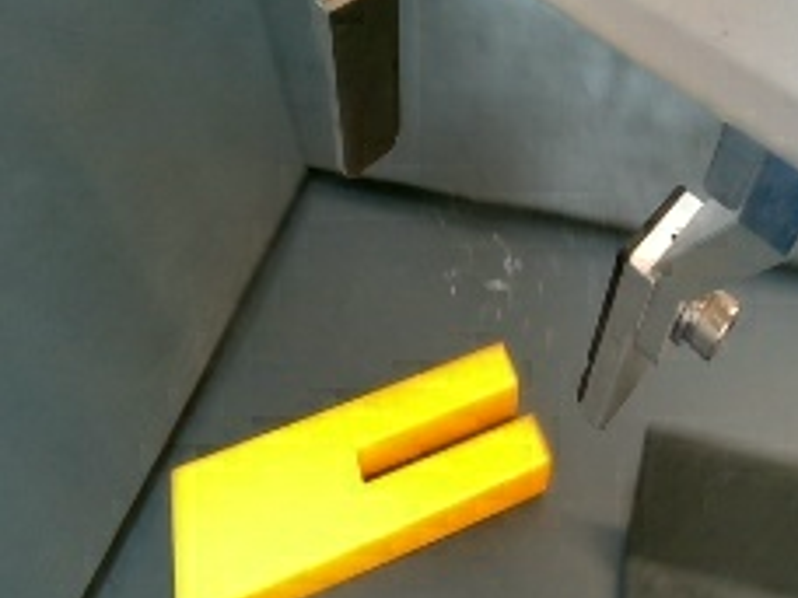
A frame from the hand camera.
<question>What's the end-to-end length of the shorter notched yellow block at <274, 519>? A rough figure will do.</question>
<answer>Around 6 inches</answer>
